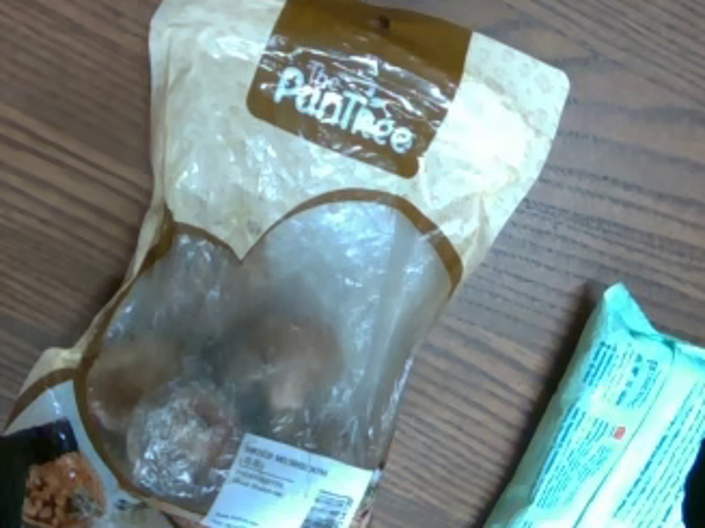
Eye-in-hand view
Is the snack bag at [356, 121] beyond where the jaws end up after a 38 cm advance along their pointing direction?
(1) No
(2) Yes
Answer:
(1)
